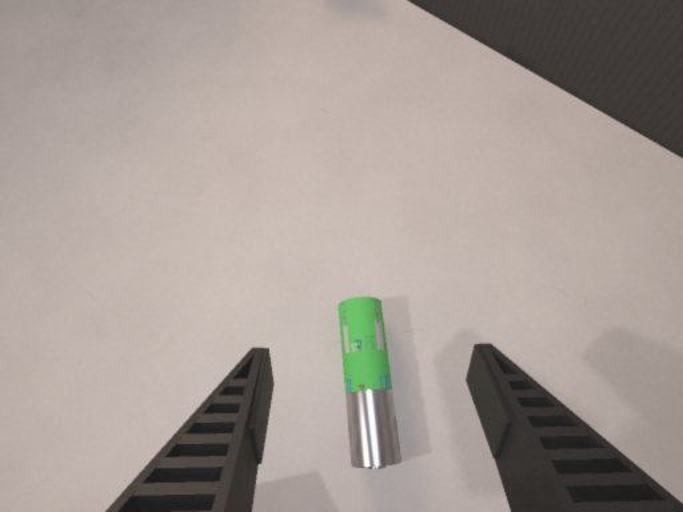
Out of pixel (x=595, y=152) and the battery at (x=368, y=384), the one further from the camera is pixel (x=595, y=152).
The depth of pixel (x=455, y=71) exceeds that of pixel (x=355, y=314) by 8 cm.
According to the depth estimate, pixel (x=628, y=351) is 19 cm from the camera.
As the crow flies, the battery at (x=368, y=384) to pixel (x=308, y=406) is 4 cm.
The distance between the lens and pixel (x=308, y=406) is 19 cm.
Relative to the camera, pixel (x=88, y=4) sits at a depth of 32 cm.
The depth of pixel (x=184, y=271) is 22 cm.
